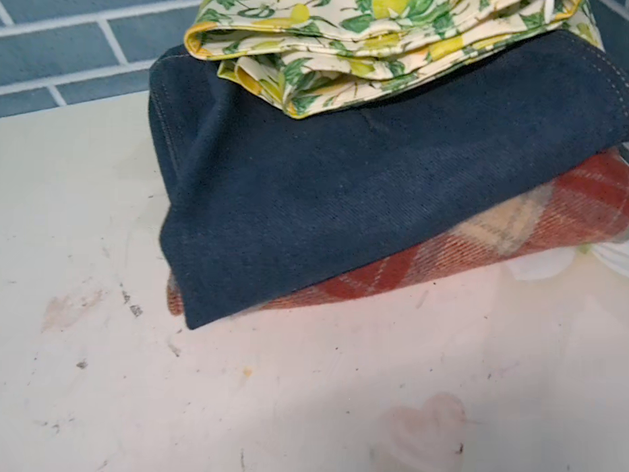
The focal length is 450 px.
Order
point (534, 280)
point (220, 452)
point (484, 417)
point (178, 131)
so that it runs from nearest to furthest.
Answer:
point (484, 417)
point (220, 452)
point (534, 280)
point (178, 131)

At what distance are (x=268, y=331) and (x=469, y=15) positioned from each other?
0.582ft

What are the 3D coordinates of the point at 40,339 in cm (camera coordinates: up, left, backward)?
(-5.0, 13.3, -26.7)

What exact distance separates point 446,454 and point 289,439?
0.218 ft

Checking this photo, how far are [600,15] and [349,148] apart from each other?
28.2 cm

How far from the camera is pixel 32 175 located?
37.4 cm

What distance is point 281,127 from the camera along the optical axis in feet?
0.79

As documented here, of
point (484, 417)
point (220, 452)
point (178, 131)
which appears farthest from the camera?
point (178, 131)

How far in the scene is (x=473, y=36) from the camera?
218 millimetres

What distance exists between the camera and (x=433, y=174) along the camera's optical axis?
191 millimetres

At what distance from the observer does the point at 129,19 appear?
17.02 inches

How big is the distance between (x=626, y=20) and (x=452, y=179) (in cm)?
24.7

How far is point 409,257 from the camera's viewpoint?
0.704 ft

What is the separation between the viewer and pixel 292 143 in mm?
225

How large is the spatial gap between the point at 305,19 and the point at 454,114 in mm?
94

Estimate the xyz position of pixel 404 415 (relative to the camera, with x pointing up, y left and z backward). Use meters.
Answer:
(-0.073, -0.039, -0.191)

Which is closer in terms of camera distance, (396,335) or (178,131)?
(396,335)

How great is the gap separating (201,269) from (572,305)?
0.568 ft

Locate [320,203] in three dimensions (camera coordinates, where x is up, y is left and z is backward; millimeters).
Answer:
(12, -4, -194)

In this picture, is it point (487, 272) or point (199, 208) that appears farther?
point (487, 272)

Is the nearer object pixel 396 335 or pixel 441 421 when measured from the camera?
pixel 441 421

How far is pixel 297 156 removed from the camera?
0.704 feet

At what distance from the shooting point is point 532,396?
181mm
